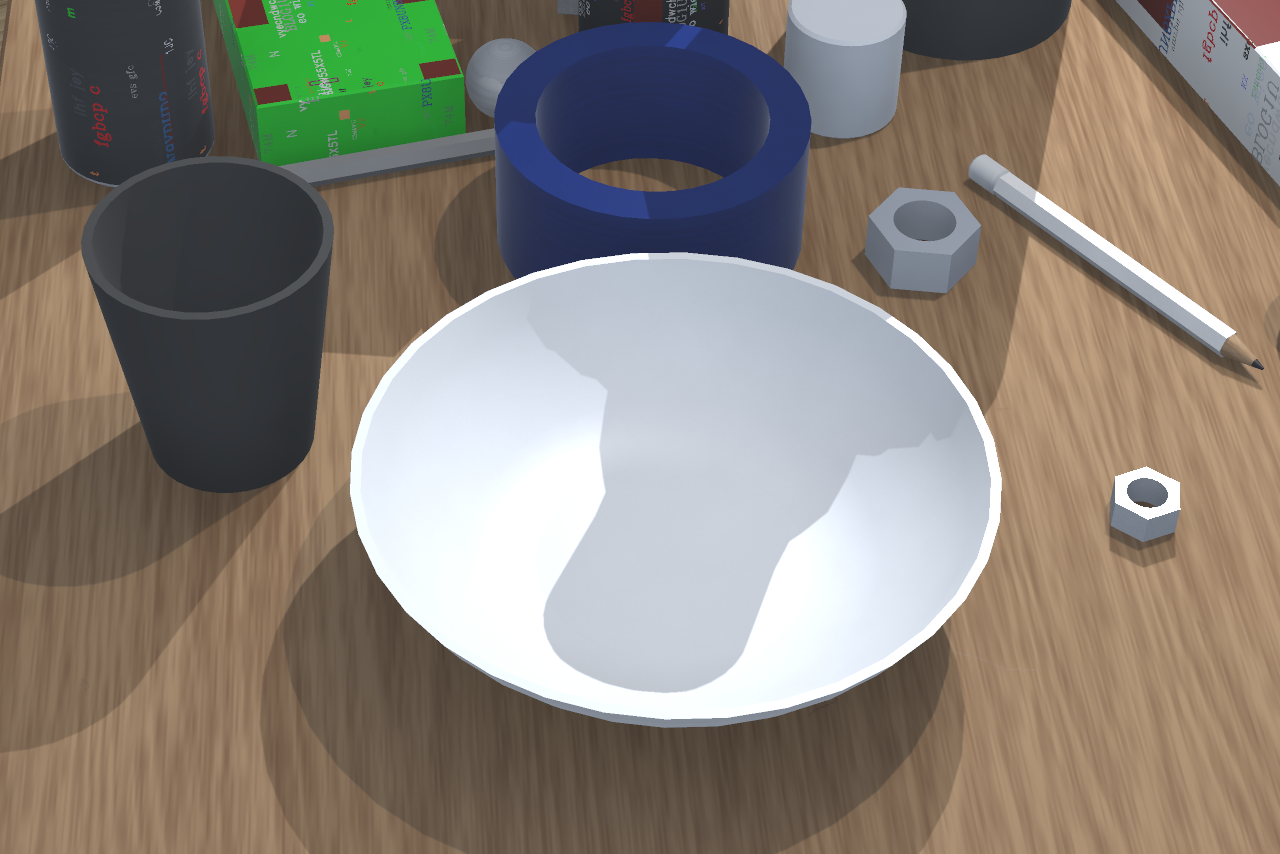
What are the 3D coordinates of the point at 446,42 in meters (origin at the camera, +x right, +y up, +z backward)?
(-0.066, 0.132, -0.924)

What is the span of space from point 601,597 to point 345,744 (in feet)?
0.288

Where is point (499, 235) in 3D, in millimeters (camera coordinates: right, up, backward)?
(-47, 63, -890)

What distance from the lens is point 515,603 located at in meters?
0.777

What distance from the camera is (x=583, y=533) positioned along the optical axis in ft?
2.618

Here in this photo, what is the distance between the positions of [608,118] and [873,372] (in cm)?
15.8

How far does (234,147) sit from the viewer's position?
36.62 inches

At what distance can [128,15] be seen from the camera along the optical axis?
33.81 inches

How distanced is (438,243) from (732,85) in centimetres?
11.1

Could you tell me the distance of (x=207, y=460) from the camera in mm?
800

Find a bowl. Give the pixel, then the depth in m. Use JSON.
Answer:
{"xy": [675, 488], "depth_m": 0.812}

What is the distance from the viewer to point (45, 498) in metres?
0.810

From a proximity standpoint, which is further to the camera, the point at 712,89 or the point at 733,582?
the point at 712,89

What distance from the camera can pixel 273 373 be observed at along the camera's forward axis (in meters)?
0.777

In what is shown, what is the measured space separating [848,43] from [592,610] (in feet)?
0.794

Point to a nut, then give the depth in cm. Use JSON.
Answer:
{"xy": [929, 224], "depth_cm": 89.7}

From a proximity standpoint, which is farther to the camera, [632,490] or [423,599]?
[632,490]

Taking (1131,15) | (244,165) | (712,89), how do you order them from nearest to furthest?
(244,165), (712,89), (1131,15)

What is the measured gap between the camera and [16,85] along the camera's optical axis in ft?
3.125
